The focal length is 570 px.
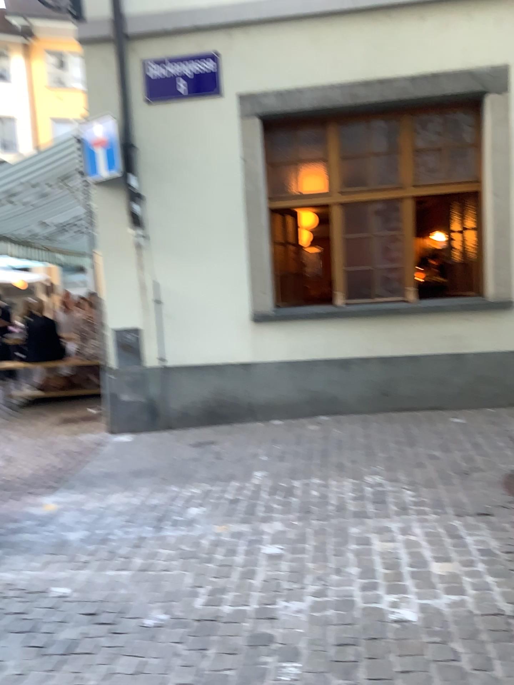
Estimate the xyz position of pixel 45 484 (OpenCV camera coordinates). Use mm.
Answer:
(-1647, 1170, 4461)

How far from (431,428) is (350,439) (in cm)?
70

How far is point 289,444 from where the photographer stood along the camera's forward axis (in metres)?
4.86

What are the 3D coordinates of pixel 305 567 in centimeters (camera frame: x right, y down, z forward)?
(24, 112, 274)

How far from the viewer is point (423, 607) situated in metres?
2.31

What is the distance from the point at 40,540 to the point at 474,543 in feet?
8.06

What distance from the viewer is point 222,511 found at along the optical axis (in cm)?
357

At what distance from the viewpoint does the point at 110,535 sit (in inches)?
133

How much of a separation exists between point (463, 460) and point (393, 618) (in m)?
2.00

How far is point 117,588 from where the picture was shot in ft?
8.89

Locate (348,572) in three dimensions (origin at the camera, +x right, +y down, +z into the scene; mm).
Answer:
(428, 1103, 2643)

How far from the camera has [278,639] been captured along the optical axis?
7.20ft

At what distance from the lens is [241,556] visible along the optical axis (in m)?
2.92

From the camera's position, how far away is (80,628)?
2.38m

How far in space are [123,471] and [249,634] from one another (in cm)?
257

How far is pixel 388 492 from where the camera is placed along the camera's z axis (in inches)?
141
